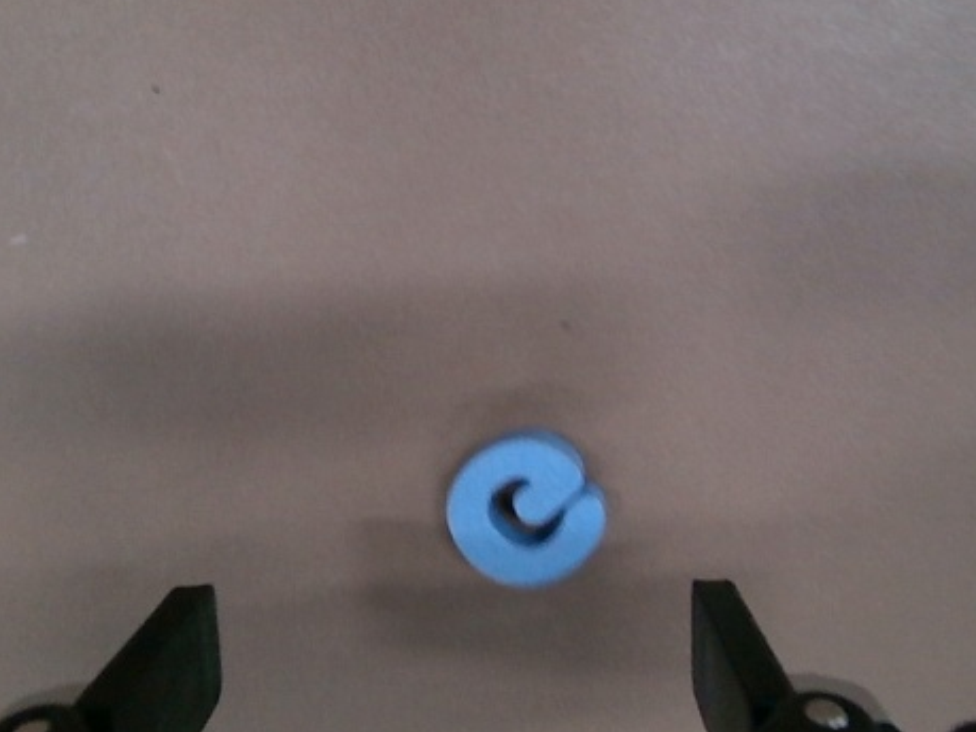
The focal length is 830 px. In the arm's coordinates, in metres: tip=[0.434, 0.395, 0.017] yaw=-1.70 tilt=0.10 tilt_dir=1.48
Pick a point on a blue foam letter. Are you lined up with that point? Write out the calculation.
Blue foam letter: at (524, 513)
Going straight down, the gripper lands at: (466, 560)
Error right in the image ≈ 0.013 m
Error up in the image ≈ 0.014 m
Image right, in the arm's axes = (cos(yaw), sin(yaw)) = (cos(-1.70), sin(-1.70)) = (-0.129, -0.992)
Image up, in the arm's axes = (-sin(yaw), cos(yaw)) = (0.992, -0.129)
Move = error right × image right + error up × image up = 0.013 × (-0.129, -0.992) + 0.014 × (0.992, -0.129) = (0.012, -0.015) m
New position = tip + move = (0.434, 0.395) + (0.012, -0.015) = (0.446, 0.380) m
Distance to move = √(0.012² + (-0.015)²) = 0.019 m
Lined up (within 0.02 m)? 0.019 < 0.02, so yes
